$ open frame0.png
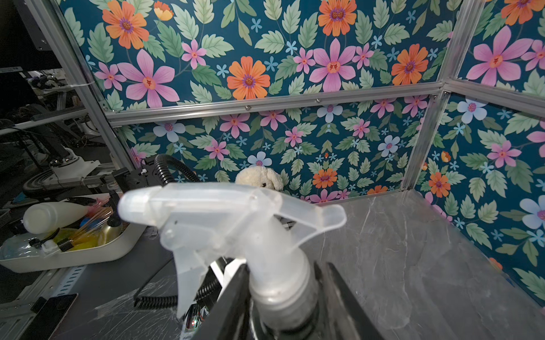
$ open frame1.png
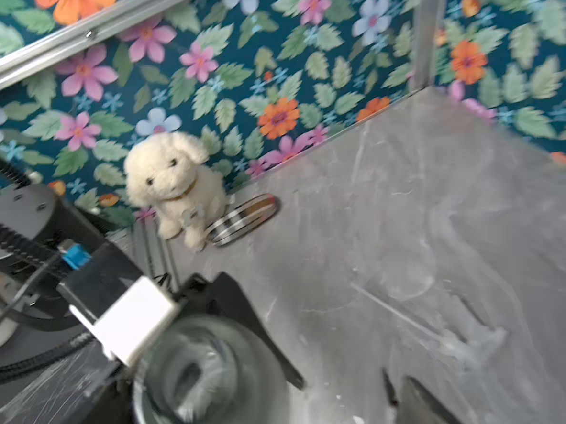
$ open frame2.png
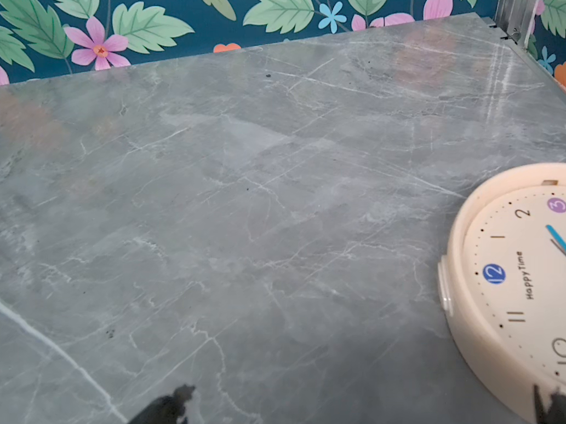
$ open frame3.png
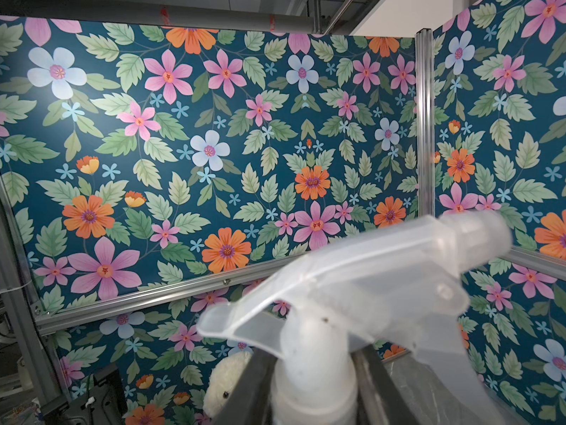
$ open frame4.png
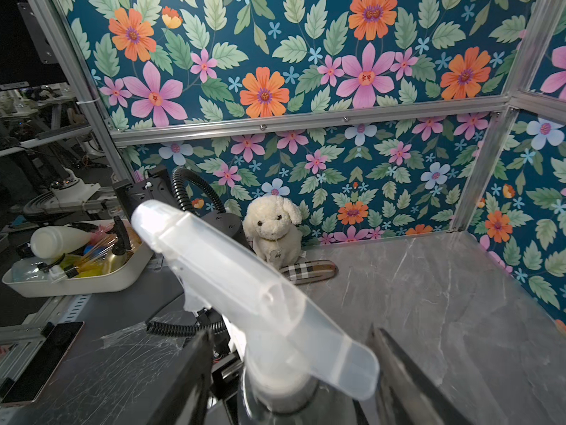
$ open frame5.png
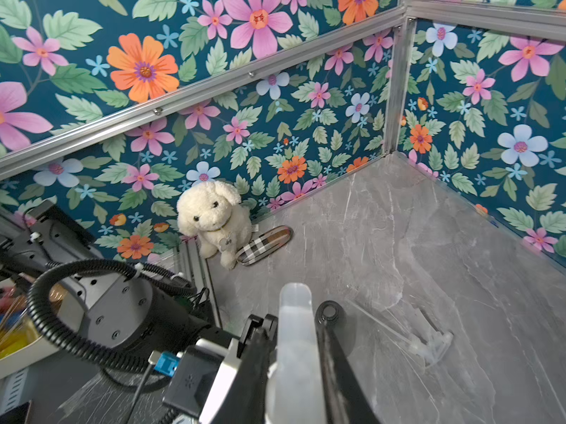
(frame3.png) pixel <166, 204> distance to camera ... 0.578 m
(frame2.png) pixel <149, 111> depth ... 0.363 m
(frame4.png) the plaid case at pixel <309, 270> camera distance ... 0.688 m
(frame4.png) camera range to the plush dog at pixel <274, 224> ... 0.620 m
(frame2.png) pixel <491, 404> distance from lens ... 0.153 m
